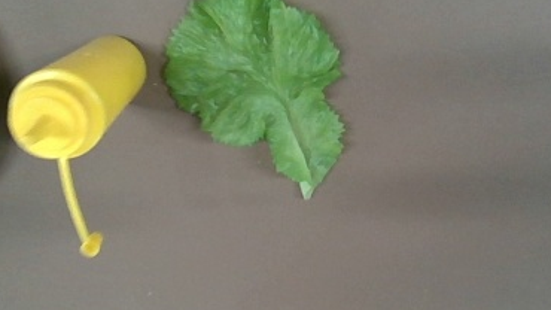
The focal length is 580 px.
**Question:** Which way does the lettuce leaf slide in the picture if it's pulled toward the yellow squeeze bottle at (75, 102), left or right?
(A) right
(B) left
**Answer:** (B)

**Question:** From the camera's view, would pushing the yellow squeeze bottle at (75, 102) on its right side make it slide toward the lettuce leaf?
(A) no
(B) yes
**Answer:** (A)

